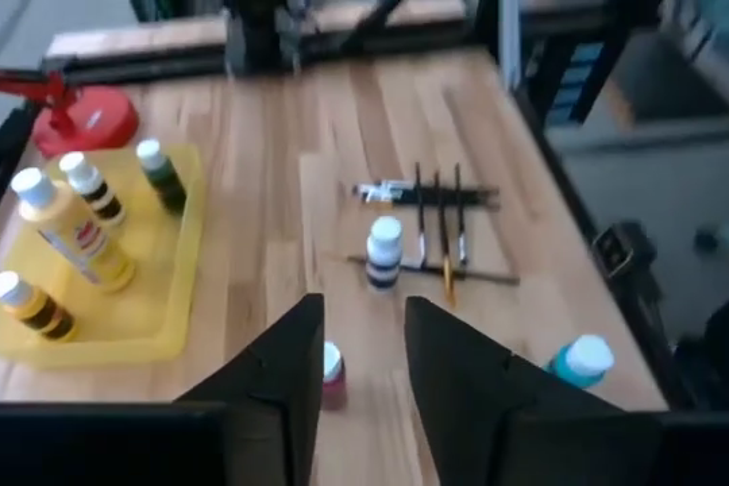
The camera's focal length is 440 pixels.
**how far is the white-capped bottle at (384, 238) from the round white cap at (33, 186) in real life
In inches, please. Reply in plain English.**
Measured point to point, the round white cap at (33, 186) and the white-capped bottle at (384, 238) are 12.0 inches apart.

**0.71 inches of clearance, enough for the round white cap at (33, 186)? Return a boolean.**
False

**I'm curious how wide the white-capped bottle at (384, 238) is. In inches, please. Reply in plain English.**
The white-capped bottle at (384, 238) measures 1.2 inches across.

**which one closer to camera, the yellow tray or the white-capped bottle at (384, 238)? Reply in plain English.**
Of the yellow tray and the white-capped bottle at (384, 238), the camera is closer to the white-capped bottle.

